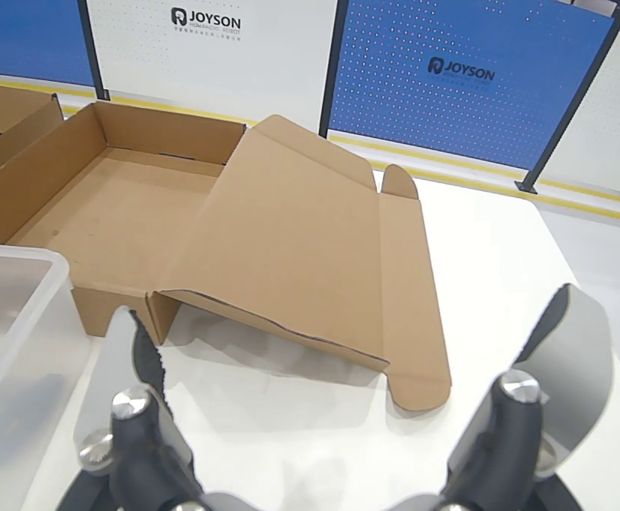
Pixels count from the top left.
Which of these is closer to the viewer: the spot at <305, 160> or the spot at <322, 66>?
spot at <305, 160>
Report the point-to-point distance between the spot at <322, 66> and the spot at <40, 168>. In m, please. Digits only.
2.142
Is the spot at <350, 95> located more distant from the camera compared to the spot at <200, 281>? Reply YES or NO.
YES
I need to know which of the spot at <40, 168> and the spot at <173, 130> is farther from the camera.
spot at <173, 130>
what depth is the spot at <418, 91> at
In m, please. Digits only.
2.268
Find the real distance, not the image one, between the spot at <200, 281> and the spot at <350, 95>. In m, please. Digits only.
2.325
